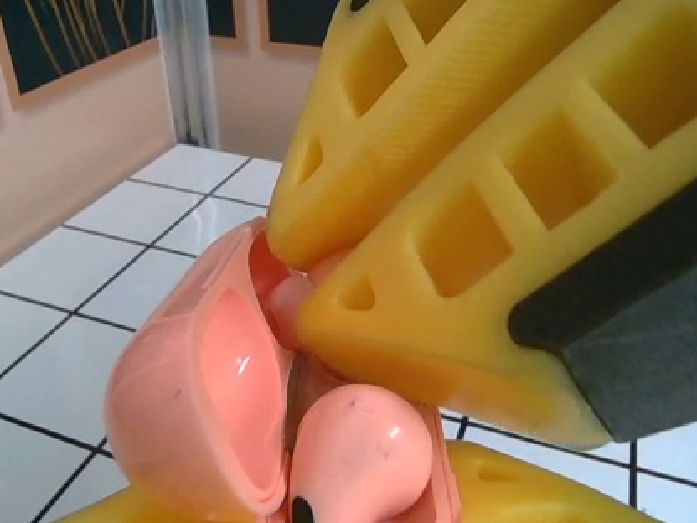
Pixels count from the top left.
<question>what is distance between the open pink charging case at pixel (195, 406) and the spot at pixel (563, 470)
(Unit: cm) Reply in plain English.</question>
<answer>The segment joining the open pink charging case at pixel (195, 406) and the spot at pixel (563, 470) has a length of 37.0 cm.</answer>
<question>Identify the one closer to the camera: the spot at pixel (185, 180) or the open pink charging case at pixel (195, 406). Reply in plain English.</question>
<answer>Of the spot at pixel (185, 180) and the open pink charging case at pixel (195, 406), the camera is closer to the open pink charging case at pixel (195, 406).</answer>
<question>Quick one: depth of the spot at pixel (367, 517)? (Unit: cm) Reply in plain English.</question>
<answer>From the viewpoint of this photo, the spot at pixel (367, 517) is 6.9 cm away.</answer>
